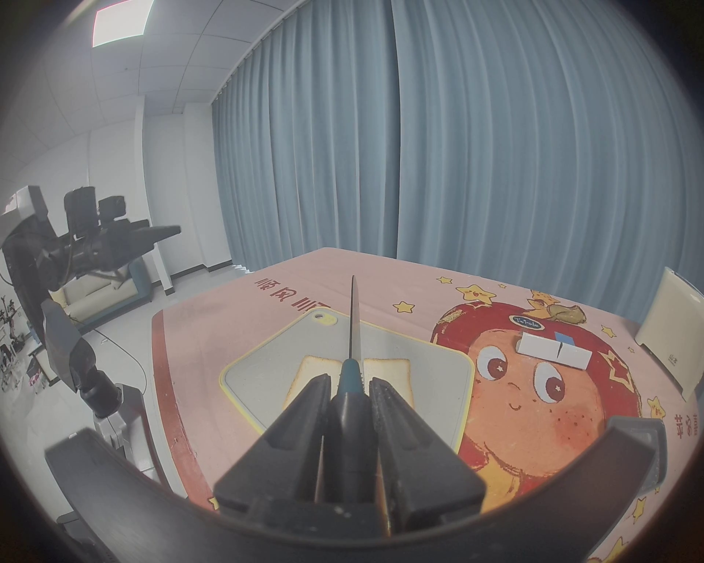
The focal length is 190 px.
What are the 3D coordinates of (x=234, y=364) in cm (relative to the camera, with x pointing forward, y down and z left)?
(20.9, 10.6, 15.1)

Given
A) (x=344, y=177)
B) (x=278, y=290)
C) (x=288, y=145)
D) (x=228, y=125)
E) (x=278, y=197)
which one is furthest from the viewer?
(x=228, y=125)

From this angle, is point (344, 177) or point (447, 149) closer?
point (447, 149)

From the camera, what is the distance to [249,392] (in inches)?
6.86

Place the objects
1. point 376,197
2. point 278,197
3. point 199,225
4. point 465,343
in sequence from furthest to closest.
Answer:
point 199,225
point 278,197
point 376,197
point 465,343

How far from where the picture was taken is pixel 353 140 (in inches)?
38.19

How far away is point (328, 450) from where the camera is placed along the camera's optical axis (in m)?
0.060

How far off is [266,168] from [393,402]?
6.685ft

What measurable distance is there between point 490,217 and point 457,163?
0.958 feet

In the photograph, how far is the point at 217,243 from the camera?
8.997ft

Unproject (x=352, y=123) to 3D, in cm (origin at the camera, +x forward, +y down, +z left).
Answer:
(92.3, -93.5, -0.2)

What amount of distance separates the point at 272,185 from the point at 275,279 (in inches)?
60.10

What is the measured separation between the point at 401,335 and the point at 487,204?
31.53 inches

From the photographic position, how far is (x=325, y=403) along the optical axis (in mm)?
72

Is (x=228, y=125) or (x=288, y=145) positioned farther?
(x=228, y=125)

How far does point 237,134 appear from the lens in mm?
1656

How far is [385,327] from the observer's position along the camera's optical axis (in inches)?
10.81

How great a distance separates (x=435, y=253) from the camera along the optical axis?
92.4 centimetres

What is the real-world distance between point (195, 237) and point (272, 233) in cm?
192.2

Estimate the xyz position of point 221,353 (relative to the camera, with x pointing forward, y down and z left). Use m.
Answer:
(0.228, 0.101, 0.184)

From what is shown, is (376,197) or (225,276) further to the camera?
(225,276)

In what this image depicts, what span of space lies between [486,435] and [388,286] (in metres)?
0.308

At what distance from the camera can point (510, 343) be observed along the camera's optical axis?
21.7cm
